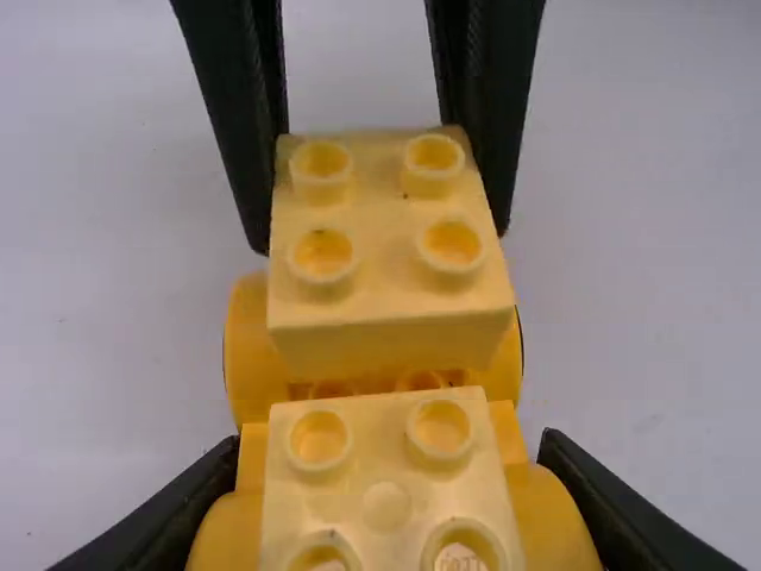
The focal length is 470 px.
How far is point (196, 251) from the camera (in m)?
0.15
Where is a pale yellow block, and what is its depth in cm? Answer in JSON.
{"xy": [378, 481], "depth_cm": 6.1}
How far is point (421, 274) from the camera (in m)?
0.06
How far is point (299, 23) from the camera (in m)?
0.27
